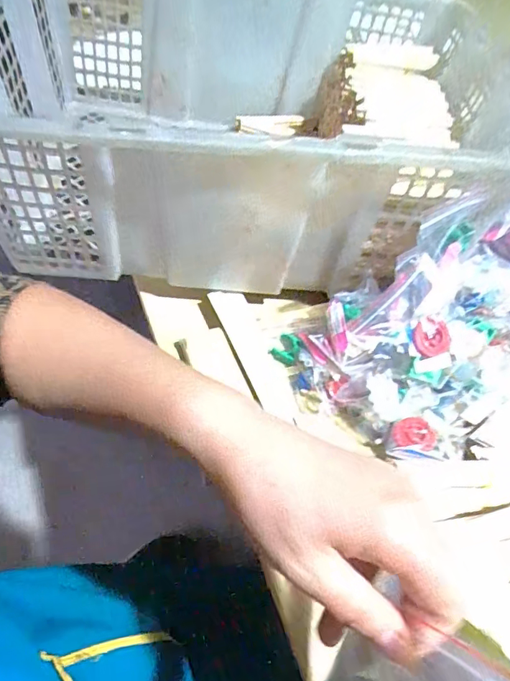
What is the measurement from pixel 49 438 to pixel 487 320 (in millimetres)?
1071

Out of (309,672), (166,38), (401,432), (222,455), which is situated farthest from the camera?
(166,38)

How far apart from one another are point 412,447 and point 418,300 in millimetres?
122

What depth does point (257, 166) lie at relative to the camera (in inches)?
14.92

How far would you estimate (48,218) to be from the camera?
1.341ft

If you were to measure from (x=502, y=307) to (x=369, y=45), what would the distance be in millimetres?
384

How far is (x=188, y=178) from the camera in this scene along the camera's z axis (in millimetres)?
383

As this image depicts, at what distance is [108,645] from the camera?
0.377 metres

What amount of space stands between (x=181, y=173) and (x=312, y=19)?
14.70 inches

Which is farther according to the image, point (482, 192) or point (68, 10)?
point (68, 10)

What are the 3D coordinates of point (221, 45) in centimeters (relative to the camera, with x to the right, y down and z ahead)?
(-4.7, -34.8, 62.8)

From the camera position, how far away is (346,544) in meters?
0.192

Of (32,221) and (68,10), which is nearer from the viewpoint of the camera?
(32,221)

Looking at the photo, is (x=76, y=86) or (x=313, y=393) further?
(x=76, y=86)

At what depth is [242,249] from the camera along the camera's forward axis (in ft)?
1.515

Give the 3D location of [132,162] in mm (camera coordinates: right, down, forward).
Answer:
(-92, -126, 358)

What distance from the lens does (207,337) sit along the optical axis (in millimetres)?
535

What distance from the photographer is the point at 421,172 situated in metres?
0.390

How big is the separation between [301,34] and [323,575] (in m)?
0.650

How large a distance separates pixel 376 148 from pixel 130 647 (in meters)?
0.465

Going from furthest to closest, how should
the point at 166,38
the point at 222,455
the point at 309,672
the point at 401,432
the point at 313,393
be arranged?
1. the point at 166,38
2. the point at 313,393
3. the point at 401,432
4. the point at 309,672
5. the point at 222,455

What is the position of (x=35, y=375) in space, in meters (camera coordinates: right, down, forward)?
(-0.130, 0.021, 0.265)

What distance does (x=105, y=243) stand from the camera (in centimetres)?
44.2
